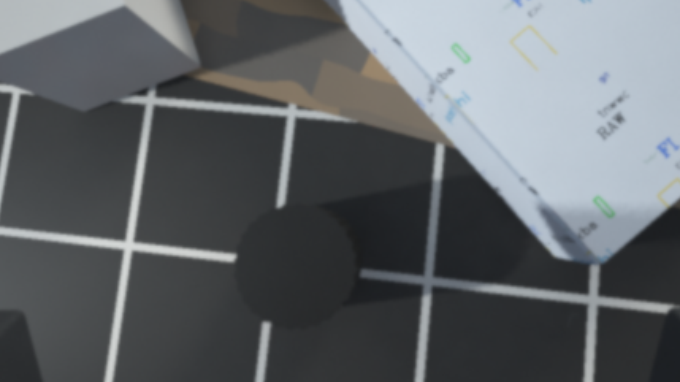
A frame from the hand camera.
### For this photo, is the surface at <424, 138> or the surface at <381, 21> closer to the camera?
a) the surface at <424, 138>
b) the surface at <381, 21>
b

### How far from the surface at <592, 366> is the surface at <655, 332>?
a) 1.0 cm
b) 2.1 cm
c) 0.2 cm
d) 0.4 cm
b

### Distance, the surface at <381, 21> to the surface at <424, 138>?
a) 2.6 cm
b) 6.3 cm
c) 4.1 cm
c

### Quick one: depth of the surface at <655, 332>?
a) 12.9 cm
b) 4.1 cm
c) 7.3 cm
a

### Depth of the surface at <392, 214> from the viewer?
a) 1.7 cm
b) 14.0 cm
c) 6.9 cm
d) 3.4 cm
b

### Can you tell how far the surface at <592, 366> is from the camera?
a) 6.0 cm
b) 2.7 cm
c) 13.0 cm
c

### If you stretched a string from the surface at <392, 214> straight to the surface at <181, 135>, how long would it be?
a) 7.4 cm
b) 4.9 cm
a

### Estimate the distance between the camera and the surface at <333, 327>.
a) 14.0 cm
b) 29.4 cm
a

